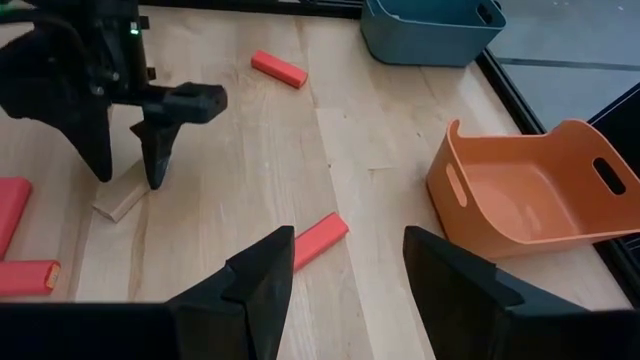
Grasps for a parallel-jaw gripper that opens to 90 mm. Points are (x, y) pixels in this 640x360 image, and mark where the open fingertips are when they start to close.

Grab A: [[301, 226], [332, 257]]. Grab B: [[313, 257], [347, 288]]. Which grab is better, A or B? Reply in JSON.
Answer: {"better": "A", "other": "finger_hits_object"}

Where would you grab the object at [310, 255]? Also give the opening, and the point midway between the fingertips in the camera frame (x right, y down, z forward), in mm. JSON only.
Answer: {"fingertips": [[303, 222], [333, 259]], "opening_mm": 47, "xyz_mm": [-4, 58, 316]}

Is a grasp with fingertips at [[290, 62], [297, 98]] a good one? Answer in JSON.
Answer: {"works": true}

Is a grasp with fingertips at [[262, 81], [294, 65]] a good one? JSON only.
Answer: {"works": true}

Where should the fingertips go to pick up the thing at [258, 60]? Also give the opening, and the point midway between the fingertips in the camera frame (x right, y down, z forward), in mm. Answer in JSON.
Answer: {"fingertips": [[247, 63], [308, 87]], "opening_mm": 89, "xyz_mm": [-60, -143, 433]}

